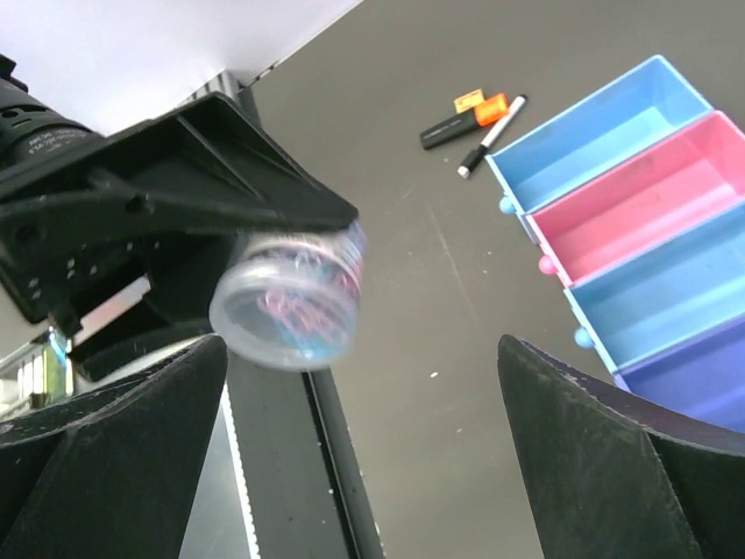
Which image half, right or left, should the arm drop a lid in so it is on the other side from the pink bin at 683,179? left
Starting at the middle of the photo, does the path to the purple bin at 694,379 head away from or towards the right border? towards
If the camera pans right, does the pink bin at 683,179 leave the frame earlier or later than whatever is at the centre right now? later
